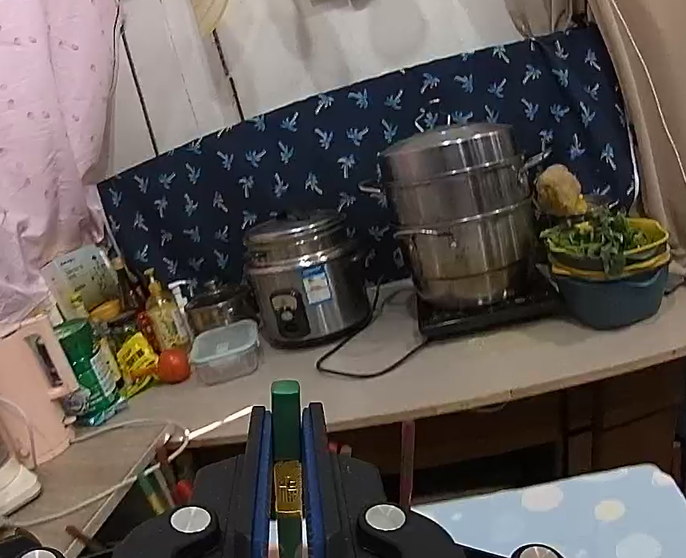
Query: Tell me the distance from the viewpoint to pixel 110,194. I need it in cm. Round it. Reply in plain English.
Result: Approximately 132 centimeters.
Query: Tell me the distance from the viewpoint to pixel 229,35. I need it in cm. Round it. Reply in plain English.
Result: Approximately 126 centimeters.
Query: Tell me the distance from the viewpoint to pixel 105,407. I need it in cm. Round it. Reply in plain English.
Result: Approximately 91 centimeters.
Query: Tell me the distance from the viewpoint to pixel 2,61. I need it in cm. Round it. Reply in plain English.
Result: Approximately 93 centimeters.
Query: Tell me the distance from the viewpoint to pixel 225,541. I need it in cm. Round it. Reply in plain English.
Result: Approximately 7 centimeters.
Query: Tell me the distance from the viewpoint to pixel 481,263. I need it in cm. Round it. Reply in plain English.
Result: Approximately 88 centimeters.
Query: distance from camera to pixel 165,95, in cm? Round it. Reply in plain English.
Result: 132 centimeters, roughly.
